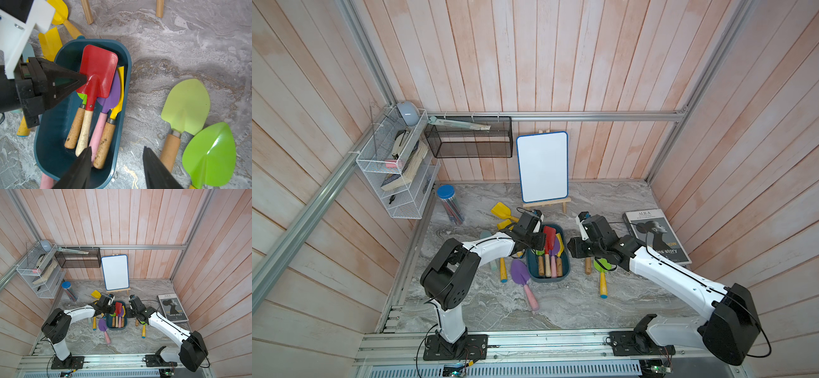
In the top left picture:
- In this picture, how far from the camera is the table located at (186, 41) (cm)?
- ~23.6 centimeters
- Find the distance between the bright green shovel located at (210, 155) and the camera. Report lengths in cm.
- ~19.7 centimeters
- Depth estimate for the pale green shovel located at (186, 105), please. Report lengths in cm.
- ~21.6 centimeters
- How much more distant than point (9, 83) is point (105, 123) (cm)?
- ~11.4 centimeters
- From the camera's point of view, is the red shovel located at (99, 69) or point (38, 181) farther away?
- Point (38, 181)
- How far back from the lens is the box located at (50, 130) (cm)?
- ~21.5 centimeters
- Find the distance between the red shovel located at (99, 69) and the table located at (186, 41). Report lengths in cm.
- ~19.4 centimeters
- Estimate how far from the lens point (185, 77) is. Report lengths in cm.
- ~22.7 centimeters
